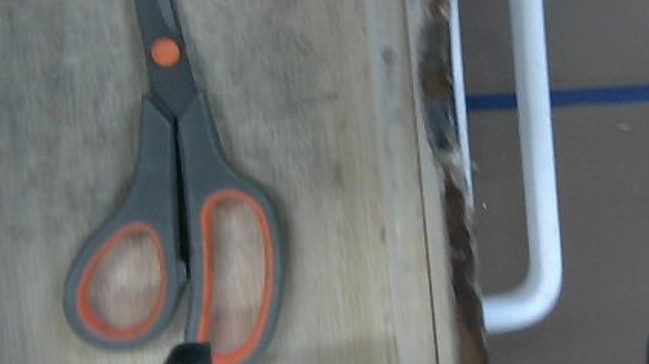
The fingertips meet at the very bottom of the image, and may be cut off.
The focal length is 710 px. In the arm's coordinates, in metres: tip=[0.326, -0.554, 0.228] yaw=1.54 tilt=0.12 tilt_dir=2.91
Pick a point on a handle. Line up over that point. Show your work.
Handle: pixel (108, 314)
Where the gripper would land: (405, 273)
Gap right in the image ≈ -0.107 m
Gap up in the image ≈ -0.018 m
Image right, in the arm's axes = (cos(yaw), sin(yaw)) = (cos(1.54), sin(1.54)) = (0.031, 1.000)
Image up, in the arm's axes = (-sin(yaw), cos(yaw)) = (-1.000, 0.031)
Move = gap right · image right + gap up · image up = -0.107 · (0.031, 1.000) + (-0.018) · (-1.000, 0.031) = (0.015, -0.108) m
New position = tip + move = (0.326, -0.554) + (0.015, -0.108) = (0.341, -0.662) m
Length of the move = √(0.015² + (-0.108)²) = 0.109 m
Already lined up (within 0.02 m)? 0.109 ≥ 0.02, so no
